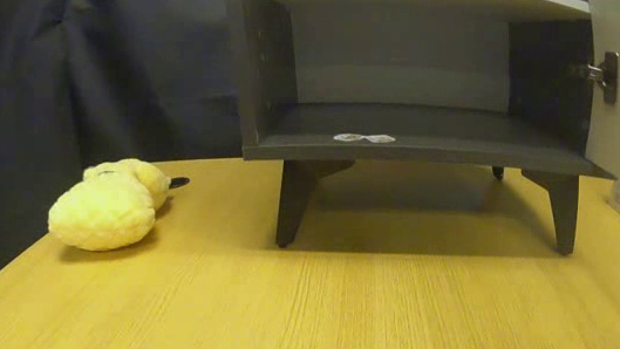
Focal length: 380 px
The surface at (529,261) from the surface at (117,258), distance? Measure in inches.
17.6
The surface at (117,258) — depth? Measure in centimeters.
38.5
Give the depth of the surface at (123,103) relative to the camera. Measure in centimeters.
88.3
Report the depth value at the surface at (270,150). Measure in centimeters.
32.9
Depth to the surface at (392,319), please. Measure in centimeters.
26.5
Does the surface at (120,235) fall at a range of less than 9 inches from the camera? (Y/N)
N
